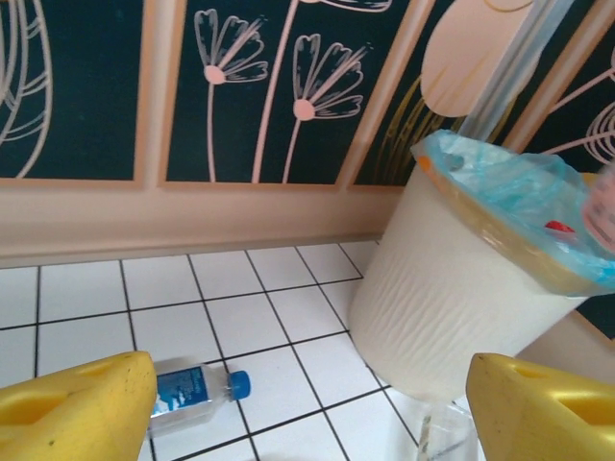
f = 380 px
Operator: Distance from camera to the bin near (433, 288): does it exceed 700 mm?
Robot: No.
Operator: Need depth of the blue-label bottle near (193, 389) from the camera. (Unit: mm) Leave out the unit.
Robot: 388
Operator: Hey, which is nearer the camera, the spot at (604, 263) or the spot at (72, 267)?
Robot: spot at (604, 263)
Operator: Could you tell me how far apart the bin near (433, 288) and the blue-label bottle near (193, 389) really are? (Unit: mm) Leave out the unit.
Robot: 281
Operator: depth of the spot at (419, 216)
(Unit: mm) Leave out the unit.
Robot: 432
